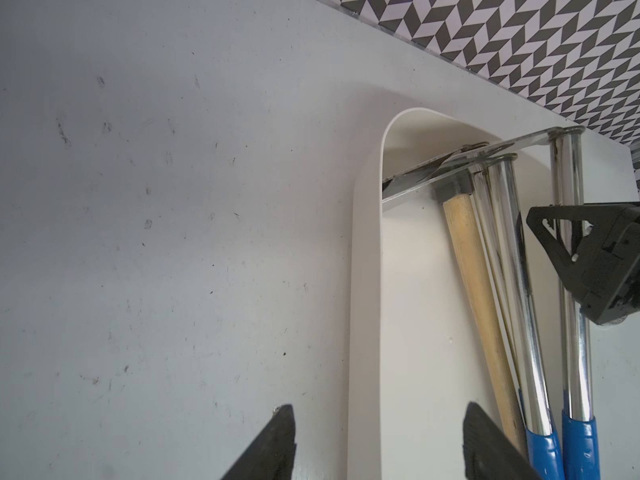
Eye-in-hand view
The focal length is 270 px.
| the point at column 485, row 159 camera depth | 23.5 cm. |
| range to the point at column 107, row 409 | 19.2 cm. |
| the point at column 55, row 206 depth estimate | 20.7 cm. |
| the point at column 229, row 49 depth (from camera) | 27.3 cm. |
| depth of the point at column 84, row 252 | 20.6 cm. |
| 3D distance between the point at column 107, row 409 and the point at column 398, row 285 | 24.6 cm. |
